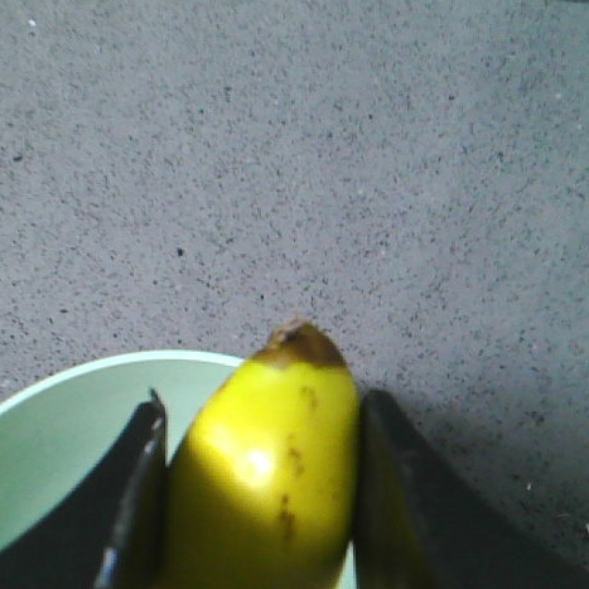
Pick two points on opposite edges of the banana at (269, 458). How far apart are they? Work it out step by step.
Physical size ≈ 2.8 cm
Opposite edges: (178, 448), (356, 468)
Size in pixels = sqrt((356 - 178)^2 + (468 - 448)^2) = 179 px
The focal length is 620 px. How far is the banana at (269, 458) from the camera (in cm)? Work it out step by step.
Distance = focal length * physical size / size in pixels = 620 * 2.8 / 179 = 9.7 cm
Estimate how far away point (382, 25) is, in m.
0.402
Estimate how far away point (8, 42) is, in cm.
43.0
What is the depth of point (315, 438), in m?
0.092
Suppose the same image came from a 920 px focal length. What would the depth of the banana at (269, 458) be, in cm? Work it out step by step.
Distance = focal length * physical size / size in pixels = 920 * 2.8 / 179 = 14.4 cm
